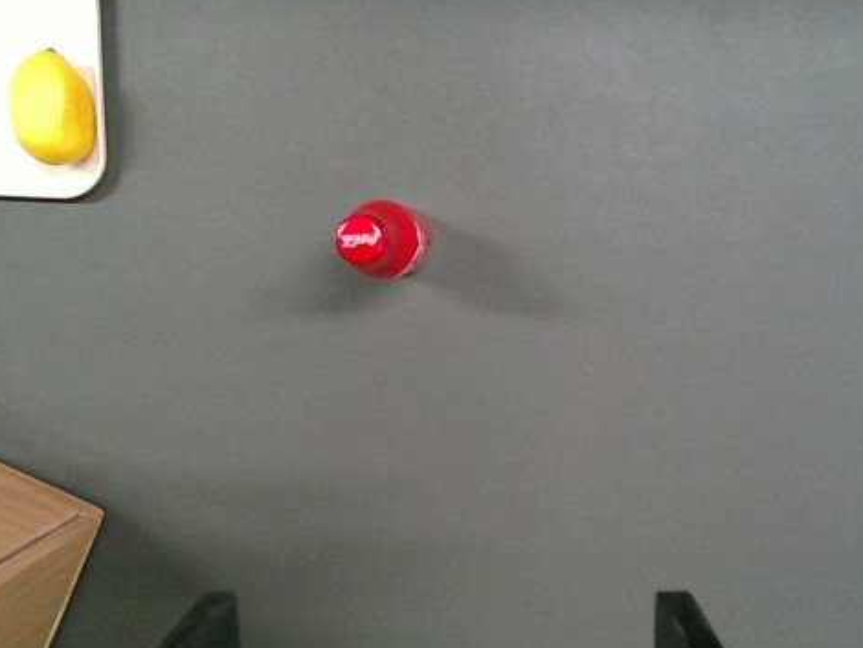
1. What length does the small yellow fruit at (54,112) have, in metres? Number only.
0.079
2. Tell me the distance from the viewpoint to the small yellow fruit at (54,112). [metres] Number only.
0.510
